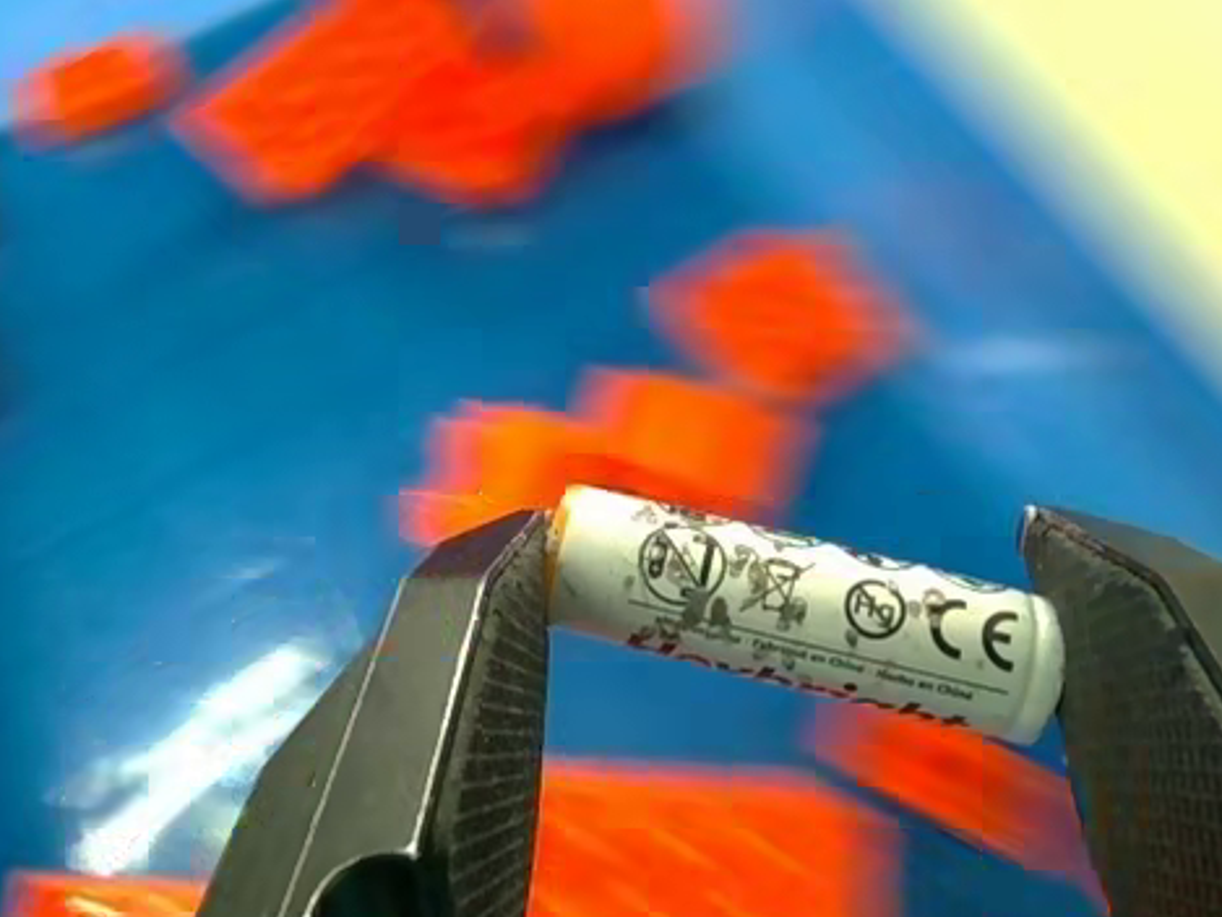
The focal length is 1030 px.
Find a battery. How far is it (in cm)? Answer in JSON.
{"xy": [806, 610], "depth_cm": 9.4}
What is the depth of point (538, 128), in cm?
22.0
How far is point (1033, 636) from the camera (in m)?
0.091
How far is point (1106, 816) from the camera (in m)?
0.080
